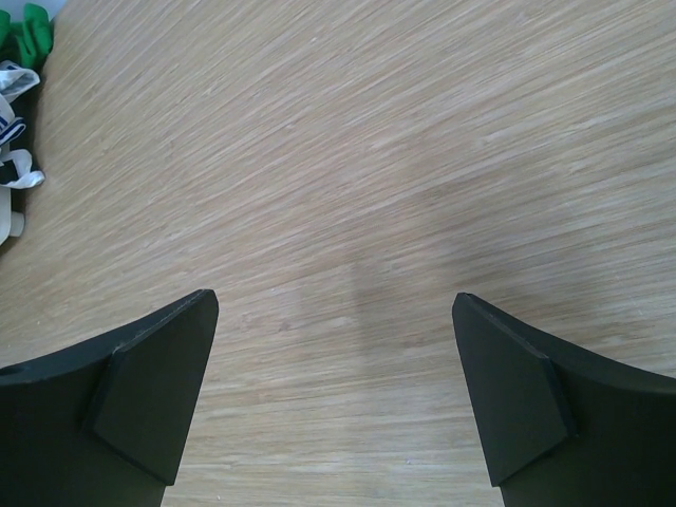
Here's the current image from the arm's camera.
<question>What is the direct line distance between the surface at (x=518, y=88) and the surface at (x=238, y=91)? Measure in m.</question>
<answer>0.196 m</answer>
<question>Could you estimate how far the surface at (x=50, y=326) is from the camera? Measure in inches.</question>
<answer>16.8 in</answer>
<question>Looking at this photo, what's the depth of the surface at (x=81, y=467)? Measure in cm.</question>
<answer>7.5 cm</answer>
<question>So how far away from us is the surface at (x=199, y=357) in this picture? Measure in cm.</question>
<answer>13.3 cm</answer>
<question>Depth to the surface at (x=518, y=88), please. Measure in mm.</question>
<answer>187 mm</answer>
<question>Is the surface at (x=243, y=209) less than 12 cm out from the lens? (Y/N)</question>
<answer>N</answer>
